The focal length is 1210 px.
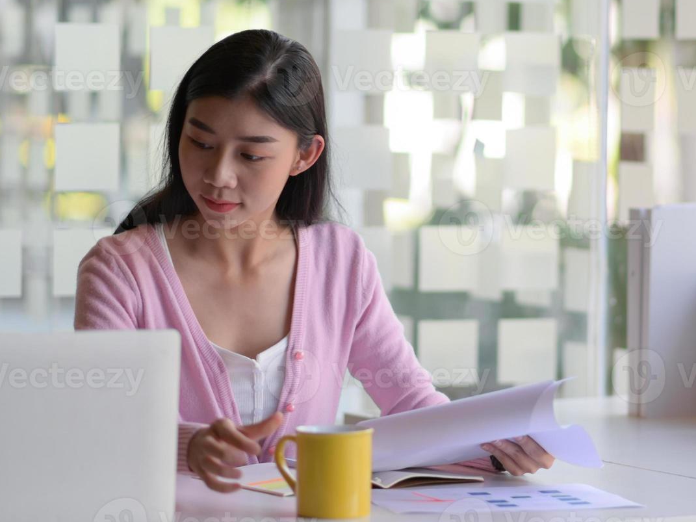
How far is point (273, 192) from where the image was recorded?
163 centimetres

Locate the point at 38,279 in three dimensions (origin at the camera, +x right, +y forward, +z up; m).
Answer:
(-0.71, 2.81, -0.04)

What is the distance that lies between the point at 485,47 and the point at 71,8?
1.06 meters

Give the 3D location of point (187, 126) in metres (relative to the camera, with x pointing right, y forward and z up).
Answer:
(-0.21, 1.59, 0.18)

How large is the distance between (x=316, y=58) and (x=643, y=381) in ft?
4.23

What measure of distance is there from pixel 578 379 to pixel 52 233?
4.90 ft

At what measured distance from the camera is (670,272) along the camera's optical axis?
2.12m

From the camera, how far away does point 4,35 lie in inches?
109

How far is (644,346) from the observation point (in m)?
2.11

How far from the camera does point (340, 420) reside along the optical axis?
2.93 metres

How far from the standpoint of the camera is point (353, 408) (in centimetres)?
312

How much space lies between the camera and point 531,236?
3257mm

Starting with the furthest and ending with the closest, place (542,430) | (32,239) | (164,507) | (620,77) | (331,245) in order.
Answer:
(620,77) > (32,239) > (331,245) > (542,430) > (164,507)

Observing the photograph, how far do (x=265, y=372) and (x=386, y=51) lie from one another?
5.10 feet

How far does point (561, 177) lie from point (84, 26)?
132 centimetres

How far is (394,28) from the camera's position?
3.07m

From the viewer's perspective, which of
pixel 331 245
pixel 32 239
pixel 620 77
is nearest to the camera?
pixel 331 245

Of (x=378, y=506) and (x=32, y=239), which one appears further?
(x=32, y=239)

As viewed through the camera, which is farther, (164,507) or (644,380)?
(644,380)

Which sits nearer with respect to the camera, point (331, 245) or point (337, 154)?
point (331, 245)

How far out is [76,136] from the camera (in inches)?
112

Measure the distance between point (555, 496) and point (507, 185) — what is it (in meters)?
1.95

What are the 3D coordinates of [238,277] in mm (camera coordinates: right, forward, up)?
(-156, 1735, -24)
